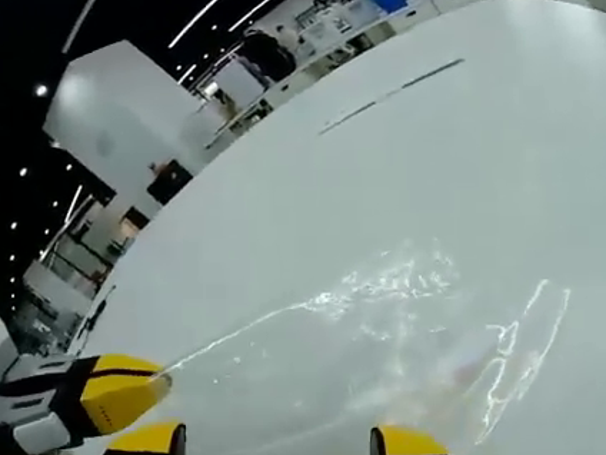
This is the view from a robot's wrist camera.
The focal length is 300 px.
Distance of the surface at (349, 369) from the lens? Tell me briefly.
In camera coordinates, the surface at (349, 369) has a depth of 16.3cm.
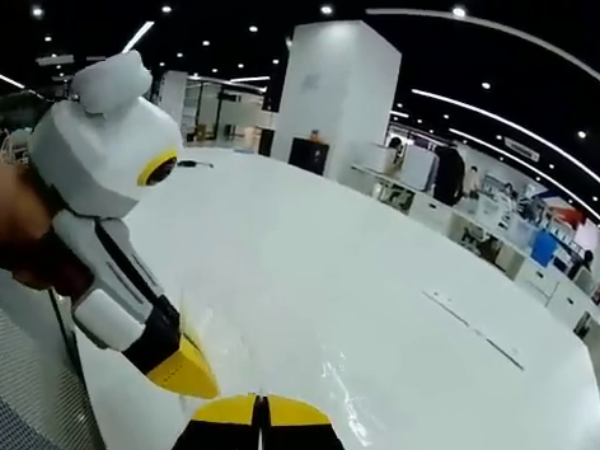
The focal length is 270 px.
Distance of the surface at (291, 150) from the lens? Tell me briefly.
In camera coordinates, the surface at (291, 150) has a depth of 287.7cm.
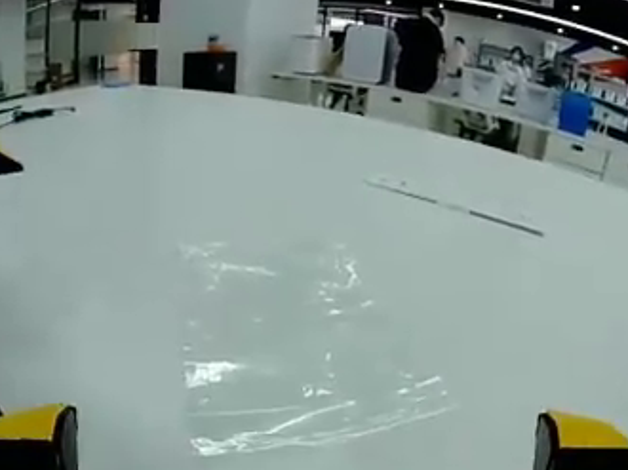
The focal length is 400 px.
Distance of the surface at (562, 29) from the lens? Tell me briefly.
In camera coordinates, the surface at (562, 29) has a depth of 476.5cm.
